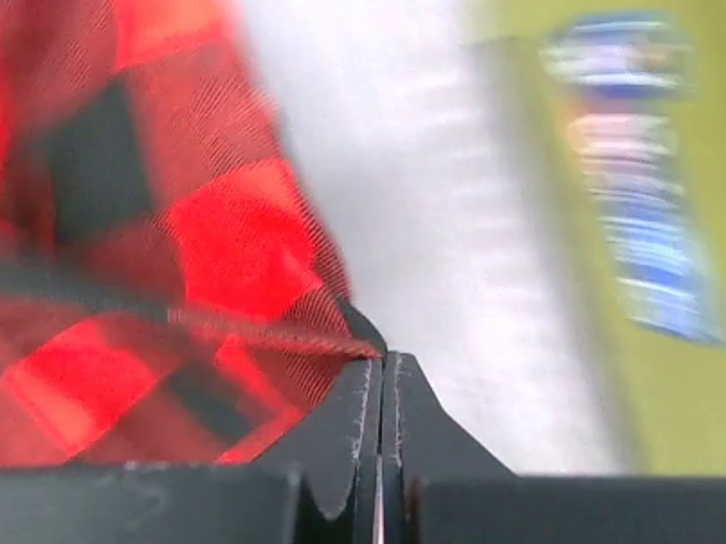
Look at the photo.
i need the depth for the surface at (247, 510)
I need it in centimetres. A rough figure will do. approximately 4 centimetres
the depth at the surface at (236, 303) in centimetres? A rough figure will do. approximately 24 centimetres
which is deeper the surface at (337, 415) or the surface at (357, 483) the surface at (337, 415)
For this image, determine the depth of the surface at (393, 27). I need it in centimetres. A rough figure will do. approximately 30 centimetres
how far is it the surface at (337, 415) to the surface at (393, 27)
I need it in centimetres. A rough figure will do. approximately 23 centimetres
